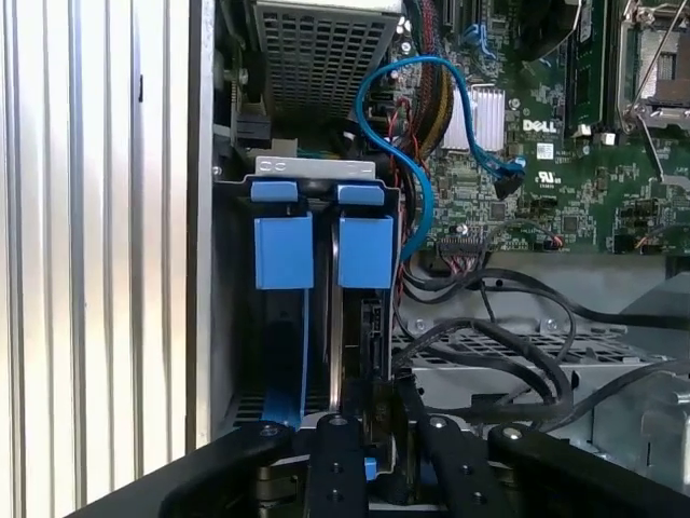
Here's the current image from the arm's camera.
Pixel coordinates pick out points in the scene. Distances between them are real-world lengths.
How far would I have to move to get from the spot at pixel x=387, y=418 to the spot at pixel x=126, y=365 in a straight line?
223 mm
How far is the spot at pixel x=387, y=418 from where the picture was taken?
147 mm
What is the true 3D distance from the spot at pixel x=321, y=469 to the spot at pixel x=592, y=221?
312 mm
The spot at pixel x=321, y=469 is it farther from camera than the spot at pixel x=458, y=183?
nope
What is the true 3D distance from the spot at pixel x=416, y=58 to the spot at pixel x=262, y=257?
112 mm
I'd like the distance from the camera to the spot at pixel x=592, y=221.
322 mm
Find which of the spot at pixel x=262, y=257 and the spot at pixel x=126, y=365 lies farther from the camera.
the spot at pixel x=126, y=365
